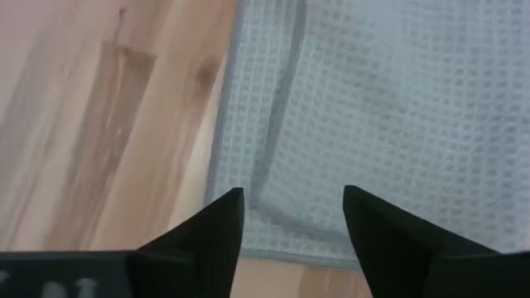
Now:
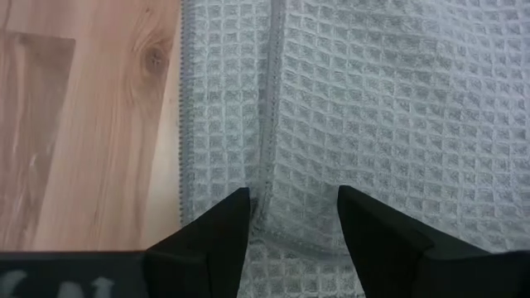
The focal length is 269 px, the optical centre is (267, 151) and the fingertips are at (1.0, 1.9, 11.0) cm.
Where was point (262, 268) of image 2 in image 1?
[253, 227]
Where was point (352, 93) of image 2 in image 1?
[335, 120]
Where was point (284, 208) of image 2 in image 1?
[275, 189]
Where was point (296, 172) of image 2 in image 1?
[287, 167]
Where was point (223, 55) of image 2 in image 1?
[252, 81]
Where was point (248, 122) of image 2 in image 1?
[260, 129]
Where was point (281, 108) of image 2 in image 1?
[283, 124]
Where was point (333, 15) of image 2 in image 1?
[331, 64]
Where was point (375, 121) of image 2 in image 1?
[347, 142]
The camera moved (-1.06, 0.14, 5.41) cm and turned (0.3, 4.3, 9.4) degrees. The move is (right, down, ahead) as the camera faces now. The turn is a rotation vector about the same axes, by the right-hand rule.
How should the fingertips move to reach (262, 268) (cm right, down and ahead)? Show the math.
In image 1: (253, 227)
Lens distortion: small
With the camera's turn undone = (253, 227) rotated by (-0.3, -4.3, -9.4) degrees = (246, 232)
Shift in y = 232 - 268 = -36 px
Pixels from centre = 232 - 151 = 81 px
Depth = (focal length * move down - pixels from centre * move ahead) / shift = (269 * 0.14 - 81 * 5.41) / (-36) = (37.66 - 438.21) / (-36) = -400.55 / (-36) = 11.1 cm
Right of the camera = (x - centre x) * depth / focal length = (262 - 267) * 11.1 / 269 = -0.2 cm
Down from the camera = (y - centre y) * depth / focal length = (268 - 151) * 11.1 / 269 = 4.8 cm
Offset = (right, down, depth) - fingertips = (-0.2, 4.8, 11.1) - (1.0, 1.9, 11.0) = (-1.2, 2.9, 0.1) cm
Would the fingertips close on that exact spot? no
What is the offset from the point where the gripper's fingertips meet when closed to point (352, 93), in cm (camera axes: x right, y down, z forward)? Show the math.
In image 1: (335, 120)
Lens distortion: small
With the camera's turn undone = (335, 120) rotated by (-0.3, -4.3, -9.4) degrees = (308, 113)
Shift in x = 308 - 352 = -44 px
Pixels from centre = 308 - 267 = 41 px
Depth = (focal length * move right - pixels from centre * move ahead) / shift = (269 * (-1.06) - 41 * 5.41) / (-44) = (-285.14 - 221.81) / (-44) = -506.95 / (-44) = 11.5 cm
Right of the camera = (x - centre x) * depth / focal length = (352 - 267) * 11.5 / 269 = 3.6 cm
Down from the camera = (y - centre y) * depth / focal length = (93 - 151) * 11.5 / 269 = -2.5 cm
Offset = (right, down, depth) - fingertips = (3.6, -2.5, 11.5) - (1.0, 1.9, 11.0) = (2.6, -4.4, 0.5) cm
Would the fingertips close on that exact spot? no
